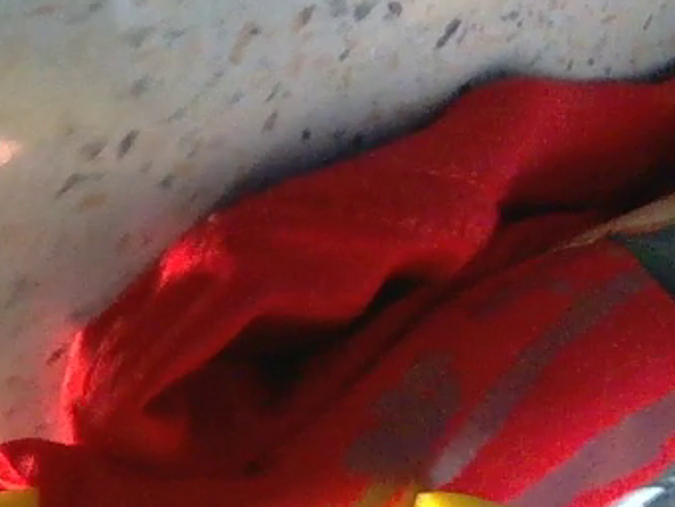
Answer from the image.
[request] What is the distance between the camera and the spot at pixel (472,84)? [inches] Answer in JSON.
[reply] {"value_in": 4.5}
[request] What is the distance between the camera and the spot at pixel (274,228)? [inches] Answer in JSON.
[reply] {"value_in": 3.6}
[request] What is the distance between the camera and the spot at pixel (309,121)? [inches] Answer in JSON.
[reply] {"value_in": 3.8}
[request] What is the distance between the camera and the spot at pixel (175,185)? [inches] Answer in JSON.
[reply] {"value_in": 3.5}
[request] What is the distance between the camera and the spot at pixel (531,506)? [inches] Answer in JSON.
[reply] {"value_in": 4.1}
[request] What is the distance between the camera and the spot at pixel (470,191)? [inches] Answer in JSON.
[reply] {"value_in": 4.0}
